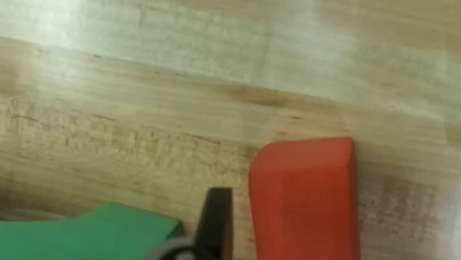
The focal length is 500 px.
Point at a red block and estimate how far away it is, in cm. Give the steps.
Position in the image: (301, 174)
Opposite edges: (255, 238), (357, 232)
Size in the image = sqrt((357 - 255)^2 + (238 - 232)^2) = 102 px
Real size: about 3.8 cm
Depth = focal length * real size / size in the image = 500 * 3.8 / 102 = 18.6 cm
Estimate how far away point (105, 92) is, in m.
0.225
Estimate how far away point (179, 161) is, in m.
0.228
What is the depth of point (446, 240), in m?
0.216
